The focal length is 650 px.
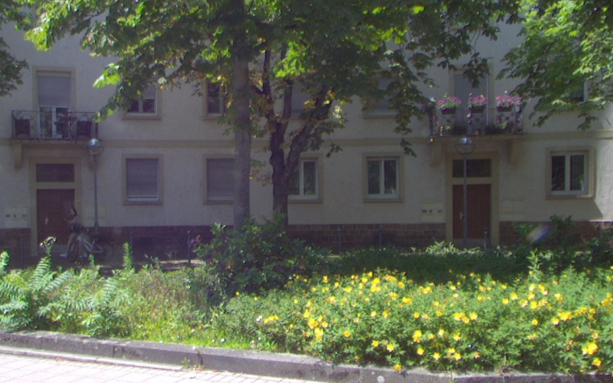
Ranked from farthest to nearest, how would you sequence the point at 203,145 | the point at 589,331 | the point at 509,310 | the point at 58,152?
1. the point at 203,145
2. the point at 58,152
3. the point at 509,310
4. the point at 589,331

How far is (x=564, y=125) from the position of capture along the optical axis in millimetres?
25165

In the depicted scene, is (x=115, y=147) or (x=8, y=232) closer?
(x=8, y=232)

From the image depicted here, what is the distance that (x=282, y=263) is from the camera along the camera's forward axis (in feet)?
27.0

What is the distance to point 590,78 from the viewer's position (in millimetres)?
21599

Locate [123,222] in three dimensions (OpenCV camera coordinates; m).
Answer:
(-6.68, 1.05, 23.05)

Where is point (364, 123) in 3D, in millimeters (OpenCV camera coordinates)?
(2026, -2416, 25190)

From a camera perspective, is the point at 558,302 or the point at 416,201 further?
the point at 416,201

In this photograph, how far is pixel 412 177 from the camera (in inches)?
994

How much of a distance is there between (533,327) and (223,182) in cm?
1973

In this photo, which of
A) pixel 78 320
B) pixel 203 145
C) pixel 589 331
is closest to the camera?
pixel 589 331

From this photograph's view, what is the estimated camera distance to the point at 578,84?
69.8ft

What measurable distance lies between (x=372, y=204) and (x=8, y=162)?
13.4 m

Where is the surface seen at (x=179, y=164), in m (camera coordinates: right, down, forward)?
(-4.71, -0.98, 23.76)

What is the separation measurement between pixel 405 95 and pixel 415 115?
1683 mm

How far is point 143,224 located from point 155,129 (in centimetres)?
339

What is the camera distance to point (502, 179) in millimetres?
25246

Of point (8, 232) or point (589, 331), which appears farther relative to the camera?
point (8, 232)

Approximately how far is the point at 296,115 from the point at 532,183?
28.6 ft

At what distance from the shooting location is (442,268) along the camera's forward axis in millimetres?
9323

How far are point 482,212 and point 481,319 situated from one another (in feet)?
68.1

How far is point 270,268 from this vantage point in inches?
289

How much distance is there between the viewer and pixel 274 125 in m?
20.7
